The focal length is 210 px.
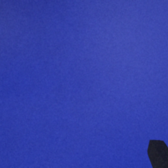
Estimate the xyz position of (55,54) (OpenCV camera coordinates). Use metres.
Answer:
(-0.018, -0.018, 0.131)

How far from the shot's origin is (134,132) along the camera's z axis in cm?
15.3

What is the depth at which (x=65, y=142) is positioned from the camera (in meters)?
0.152

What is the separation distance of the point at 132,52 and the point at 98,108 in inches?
1.69

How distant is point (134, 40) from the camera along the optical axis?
0.433ft

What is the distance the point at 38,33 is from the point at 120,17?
0.050 m

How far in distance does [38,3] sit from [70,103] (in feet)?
0.216

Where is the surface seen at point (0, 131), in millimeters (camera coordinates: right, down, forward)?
(-59, 33, 145)

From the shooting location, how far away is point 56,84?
0.137m

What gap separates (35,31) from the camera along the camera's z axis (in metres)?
0.125

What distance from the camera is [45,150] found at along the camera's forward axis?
15.3 cm

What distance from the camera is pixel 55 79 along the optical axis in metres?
0.136

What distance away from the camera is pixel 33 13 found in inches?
4.80

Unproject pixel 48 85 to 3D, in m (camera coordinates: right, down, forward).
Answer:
(-0.023, 0.001, 0.137)

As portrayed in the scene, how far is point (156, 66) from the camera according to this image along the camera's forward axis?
0.138 m
